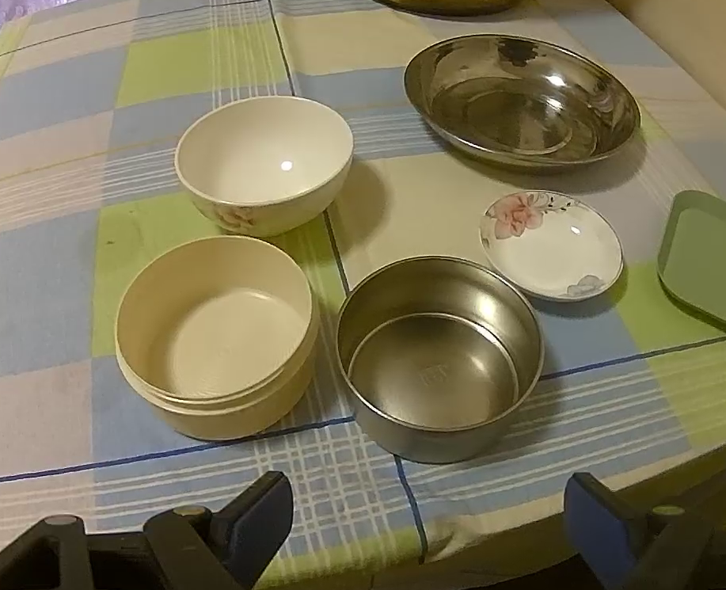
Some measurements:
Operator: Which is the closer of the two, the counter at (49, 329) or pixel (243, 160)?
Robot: It's the counter at (49, 329).
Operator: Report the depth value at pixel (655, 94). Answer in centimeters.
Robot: It's roughly 57.2 cm from the lens.
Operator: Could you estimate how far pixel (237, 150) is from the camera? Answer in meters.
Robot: 0.434 m.
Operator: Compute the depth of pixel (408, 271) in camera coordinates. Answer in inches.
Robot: It's about 13.8 in away.
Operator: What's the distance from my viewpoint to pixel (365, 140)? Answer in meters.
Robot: 0.500 m from the camera.
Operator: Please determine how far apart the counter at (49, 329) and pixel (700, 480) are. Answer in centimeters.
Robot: About 46.2 cm apart.
